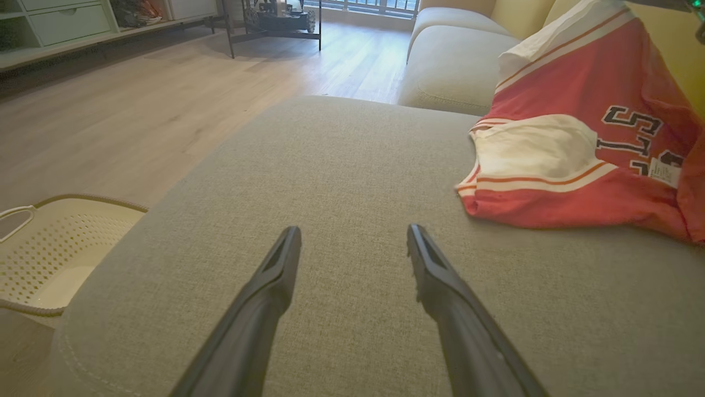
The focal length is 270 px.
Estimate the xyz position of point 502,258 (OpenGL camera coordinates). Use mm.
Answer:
(120, -39, -215)

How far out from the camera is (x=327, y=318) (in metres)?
0.18

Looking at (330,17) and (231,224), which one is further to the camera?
(330,17)

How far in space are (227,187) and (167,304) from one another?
12.3 centimetres

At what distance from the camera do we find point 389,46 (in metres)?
2.50

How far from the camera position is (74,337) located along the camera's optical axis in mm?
178

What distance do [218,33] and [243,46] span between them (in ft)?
1.61

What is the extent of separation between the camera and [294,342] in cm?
17.1

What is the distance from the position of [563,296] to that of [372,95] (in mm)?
1506

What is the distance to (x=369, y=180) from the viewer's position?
0.28 meters

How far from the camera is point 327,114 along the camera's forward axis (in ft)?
1.32

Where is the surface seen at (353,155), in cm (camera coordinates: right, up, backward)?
(0.0, 6.3, -31.0)

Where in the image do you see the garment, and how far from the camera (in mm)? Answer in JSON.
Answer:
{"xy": [578, 148], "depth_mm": 271}

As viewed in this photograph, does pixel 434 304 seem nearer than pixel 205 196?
Yes

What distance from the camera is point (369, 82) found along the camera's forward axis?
1.67 metres

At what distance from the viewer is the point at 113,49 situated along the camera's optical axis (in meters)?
1.82

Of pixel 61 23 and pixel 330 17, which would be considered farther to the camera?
pixel 330 17

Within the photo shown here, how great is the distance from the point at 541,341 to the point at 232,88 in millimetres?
1652
